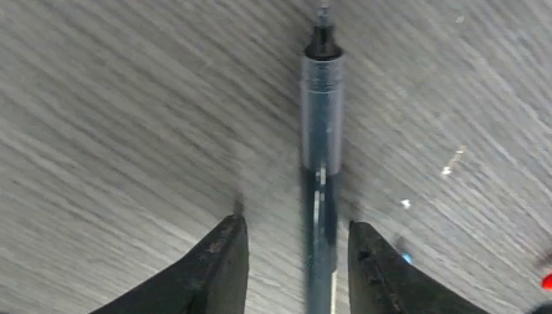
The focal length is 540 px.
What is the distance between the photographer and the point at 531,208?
15.4cm

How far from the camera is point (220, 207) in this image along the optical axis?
0.148 meters

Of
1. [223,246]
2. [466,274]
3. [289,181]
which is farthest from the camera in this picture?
[466,274]

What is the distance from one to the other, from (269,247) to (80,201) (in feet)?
0.175

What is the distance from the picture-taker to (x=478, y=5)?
12.0cm

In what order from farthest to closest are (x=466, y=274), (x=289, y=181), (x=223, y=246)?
(x=466, y=274)
(x=289, y=181)
(x=223, y=246)

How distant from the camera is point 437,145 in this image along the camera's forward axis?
14.0 cm

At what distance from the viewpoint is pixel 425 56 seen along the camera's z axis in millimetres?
126

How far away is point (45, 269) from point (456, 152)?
4.77 inches

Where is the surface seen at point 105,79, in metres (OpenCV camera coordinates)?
(-0.039, -0.018, 0.126)

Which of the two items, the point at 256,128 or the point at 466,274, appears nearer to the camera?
the point at 256,128

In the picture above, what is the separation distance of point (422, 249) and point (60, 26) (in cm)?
11.5

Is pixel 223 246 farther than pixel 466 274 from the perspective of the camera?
No

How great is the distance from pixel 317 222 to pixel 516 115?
0.059m

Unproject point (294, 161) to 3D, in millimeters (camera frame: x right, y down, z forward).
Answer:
(5, 1, 140)

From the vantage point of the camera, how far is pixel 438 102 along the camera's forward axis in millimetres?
133

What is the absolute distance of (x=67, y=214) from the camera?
148 millimetres

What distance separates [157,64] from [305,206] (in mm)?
54

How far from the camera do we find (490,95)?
133mm

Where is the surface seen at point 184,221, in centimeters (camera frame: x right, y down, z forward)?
(-2.5, 1.8, 15.0)

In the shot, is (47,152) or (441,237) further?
(441,237)

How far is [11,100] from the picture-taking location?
5.04 inches

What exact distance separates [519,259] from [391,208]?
0.163 ft
